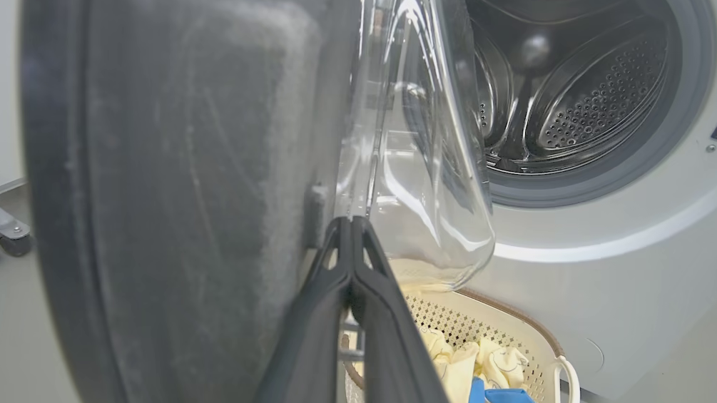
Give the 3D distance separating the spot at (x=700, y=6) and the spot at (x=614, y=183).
The distance is about 7.8 inches.

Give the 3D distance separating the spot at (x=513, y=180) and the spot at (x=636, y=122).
The distance is about 6.0 inches.

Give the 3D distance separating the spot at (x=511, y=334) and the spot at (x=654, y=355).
The distance is about 7.4 inches.

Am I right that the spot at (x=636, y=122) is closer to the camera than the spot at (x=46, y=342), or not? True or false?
true

